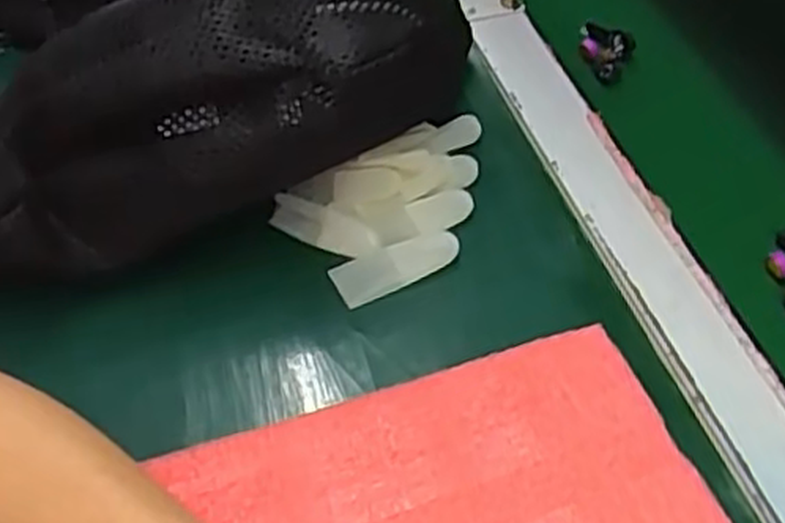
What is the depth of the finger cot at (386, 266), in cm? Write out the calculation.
Opposite edges: (336, 290), (458, 240)
True span ≈ 6.0 cm
Span in pixels = sqrt((458 - 336)^2 + (290 - 240)^2) = 132 px
Focal length ≈ 900 px
Distance from the camera = focal length * true span / span in pixels = 900 * 6.0 / 132 = 40.9 cm
